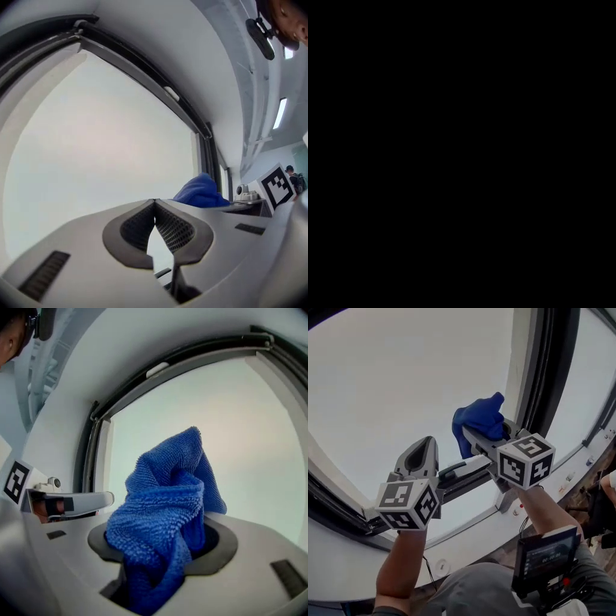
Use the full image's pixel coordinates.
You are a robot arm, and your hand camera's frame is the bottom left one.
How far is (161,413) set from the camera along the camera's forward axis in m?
0.283

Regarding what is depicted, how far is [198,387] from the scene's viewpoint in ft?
0.711

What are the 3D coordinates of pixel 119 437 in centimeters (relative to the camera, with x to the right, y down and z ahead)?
(-15.8, -11.0, 39.5)

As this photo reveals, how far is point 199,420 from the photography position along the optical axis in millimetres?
208

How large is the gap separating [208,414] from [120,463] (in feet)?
1.122

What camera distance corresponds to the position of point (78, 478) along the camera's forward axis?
35.3 cm

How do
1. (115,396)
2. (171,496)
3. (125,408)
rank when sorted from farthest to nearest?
(125,408), (115,396), (171,496)

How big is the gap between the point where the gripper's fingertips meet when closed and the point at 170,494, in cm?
5.8

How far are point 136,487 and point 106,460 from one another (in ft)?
1.375

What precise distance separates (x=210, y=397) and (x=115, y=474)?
431 mm

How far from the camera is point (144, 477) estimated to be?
68 mm

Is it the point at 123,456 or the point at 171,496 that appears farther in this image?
the point at 123,456

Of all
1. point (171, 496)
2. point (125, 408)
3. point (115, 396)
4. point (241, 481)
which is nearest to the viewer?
point (171, 496)

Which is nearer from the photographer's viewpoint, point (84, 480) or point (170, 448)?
point (170, 448)

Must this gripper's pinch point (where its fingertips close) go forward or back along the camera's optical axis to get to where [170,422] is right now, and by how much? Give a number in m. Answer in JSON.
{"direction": "forward", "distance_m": 0.152}

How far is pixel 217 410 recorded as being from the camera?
0.599 ft

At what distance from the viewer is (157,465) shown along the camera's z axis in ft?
0.237

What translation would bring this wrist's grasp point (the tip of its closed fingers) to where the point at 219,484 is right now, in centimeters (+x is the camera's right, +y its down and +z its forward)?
(13.8, -0.3, 5.7)

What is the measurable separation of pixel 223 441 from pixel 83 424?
641mm

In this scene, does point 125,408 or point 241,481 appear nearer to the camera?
point 241,481

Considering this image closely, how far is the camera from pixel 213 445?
0.181 meters

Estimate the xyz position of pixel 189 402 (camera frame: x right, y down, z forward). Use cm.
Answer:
(10.4, -17.7, 22.9)

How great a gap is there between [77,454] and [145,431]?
14.10 inches

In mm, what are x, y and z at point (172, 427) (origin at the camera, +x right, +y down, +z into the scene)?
(53, -99, 251)

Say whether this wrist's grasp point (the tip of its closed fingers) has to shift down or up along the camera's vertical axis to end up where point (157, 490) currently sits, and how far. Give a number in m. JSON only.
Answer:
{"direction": "up", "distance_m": 0.033}

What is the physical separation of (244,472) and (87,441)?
2.000 ft

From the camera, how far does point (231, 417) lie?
162 mm
